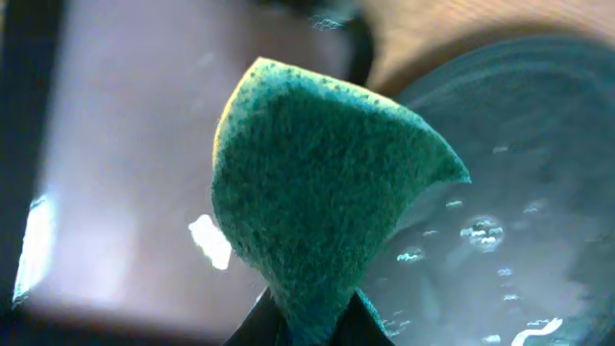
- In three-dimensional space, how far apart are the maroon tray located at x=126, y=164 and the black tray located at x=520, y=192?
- Looks like 0.306 m.
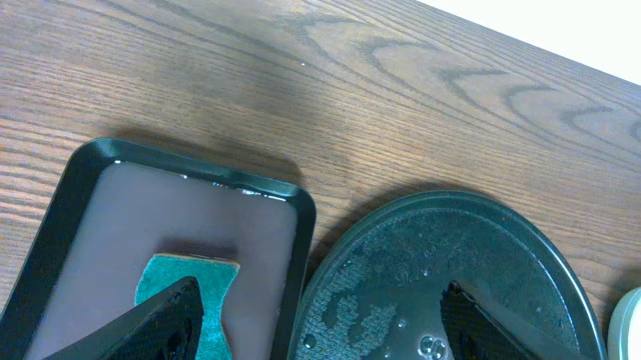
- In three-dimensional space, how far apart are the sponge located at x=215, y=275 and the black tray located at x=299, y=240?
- Looks like 0.079 m.
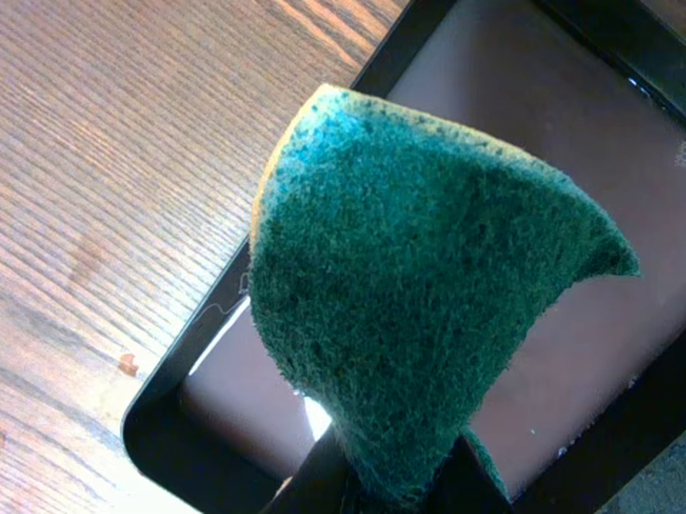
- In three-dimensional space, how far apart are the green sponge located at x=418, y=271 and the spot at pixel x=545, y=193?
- Looks like 0.021 m.
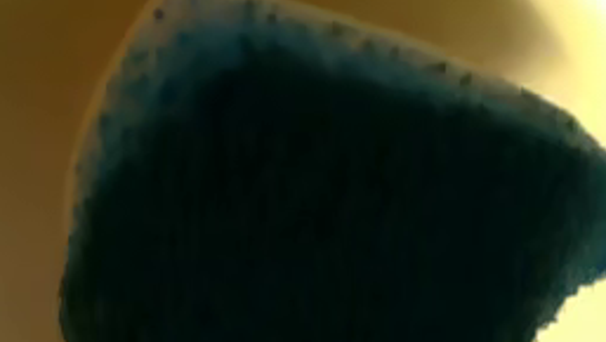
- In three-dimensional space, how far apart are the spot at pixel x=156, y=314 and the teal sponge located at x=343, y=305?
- Looks like 0.016 m.
